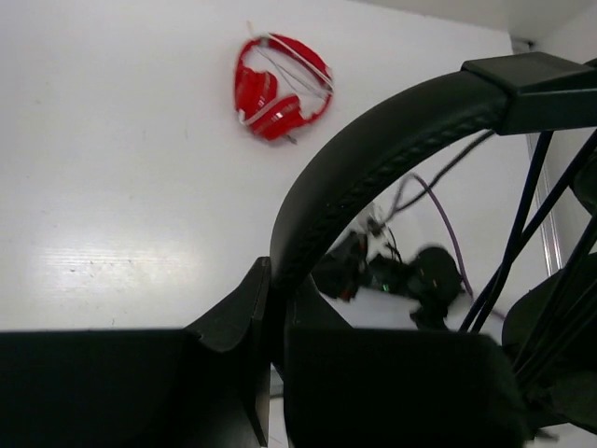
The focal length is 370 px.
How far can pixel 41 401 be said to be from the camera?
30mm

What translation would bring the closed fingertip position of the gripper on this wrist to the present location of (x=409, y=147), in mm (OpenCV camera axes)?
(30, -34, -70)

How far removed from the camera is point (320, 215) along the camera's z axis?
87mm

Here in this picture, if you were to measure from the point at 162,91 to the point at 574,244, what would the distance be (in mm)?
891

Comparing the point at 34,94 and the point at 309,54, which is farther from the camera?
the point at 309,54

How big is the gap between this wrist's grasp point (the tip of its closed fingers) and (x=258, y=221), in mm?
462

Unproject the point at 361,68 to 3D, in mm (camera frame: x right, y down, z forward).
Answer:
(124, -312, 717)

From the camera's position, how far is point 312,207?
0.292 ft

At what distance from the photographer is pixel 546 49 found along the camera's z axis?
88.2 cm

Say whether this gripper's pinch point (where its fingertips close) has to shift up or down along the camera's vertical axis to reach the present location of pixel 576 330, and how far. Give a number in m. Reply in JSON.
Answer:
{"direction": "down", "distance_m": 0.026}

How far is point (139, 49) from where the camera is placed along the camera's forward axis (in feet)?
1.962

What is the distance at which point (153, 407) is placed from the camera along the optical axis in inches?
1.34

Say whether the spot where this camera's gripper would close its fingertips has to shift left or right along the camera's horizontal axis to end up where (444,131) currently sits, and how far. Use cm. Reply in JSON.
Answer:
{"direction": "right", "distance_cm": 3.7}

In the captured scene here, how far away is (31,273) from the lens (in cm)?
50.1

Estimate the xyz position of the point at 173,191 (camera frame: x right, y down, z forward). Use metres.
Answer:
(-0.196, -0.056, 0.576)

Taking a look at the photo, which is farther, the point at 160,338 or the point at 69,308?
the point at 69,308

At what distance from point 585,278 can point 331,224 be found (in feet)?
0.481

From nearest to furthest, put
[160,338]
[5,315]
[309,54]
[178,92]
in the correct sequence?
[160,338] → [5,315] → [178,92] → [309,54]

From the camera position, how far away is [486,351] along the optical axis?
1.29 inches

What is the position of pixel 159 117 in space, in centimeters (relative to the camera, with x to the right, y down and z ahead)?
(-22.4, -17.8, 58.9)

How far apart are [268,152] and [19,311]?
430mm

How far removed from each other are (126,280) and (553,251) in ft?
2.781

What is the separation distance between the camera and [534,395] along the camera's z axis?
0.532 feet

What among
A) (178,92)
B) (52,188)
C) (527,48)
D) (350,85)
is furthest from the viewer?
(527,48)

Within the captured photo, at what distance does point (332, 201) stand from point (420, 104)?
30 millimetres

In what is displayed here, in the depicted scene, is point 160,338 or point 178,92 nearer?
point 160,338
